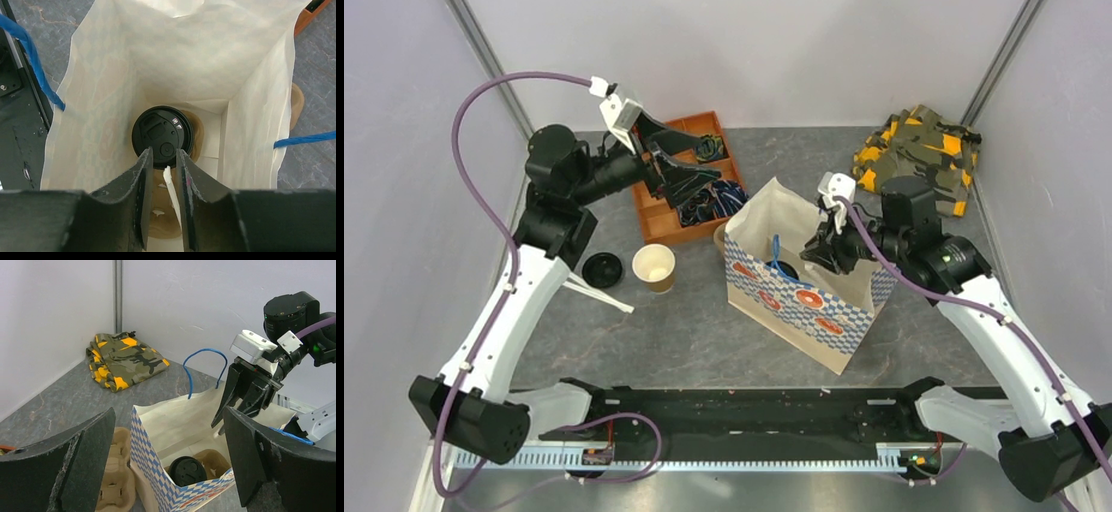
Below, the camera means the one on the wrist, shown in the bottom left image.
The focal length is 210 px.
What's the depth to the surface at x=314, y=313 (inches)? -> The depth of the surface at x=314, y=313 is 12 inches.
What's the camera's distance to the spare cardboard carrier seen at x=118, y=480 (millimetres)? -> The z-distance from the camera to the spare cardboard carrier seen at x=118, y=480 is 492 millimetres.
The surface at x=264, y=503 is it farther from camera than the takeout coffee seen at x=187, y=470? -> no
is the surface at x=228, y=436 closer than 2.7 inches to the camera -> no
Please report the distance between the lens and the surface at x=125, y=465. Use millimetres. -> Seen from the camera, the surface at x=125, y=465 lies at a depth of 492 millimetres.
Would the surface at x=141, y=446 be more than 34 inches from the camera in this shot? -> no
